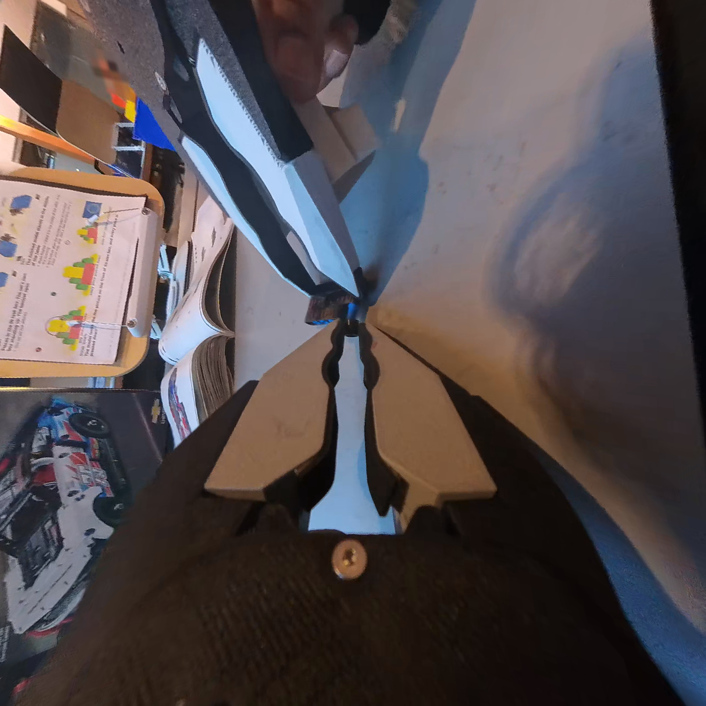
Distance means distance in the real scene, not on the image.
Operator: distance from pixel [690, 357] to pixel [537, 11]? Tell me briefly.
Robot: About 0.125 metres, straight-line.
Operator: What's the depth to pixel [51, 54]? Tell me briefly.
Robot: 4.072 metres from the camera.
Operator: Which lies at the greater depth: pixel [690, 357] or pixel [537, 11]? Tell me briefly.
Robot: Pixel [537, 11], by depth.
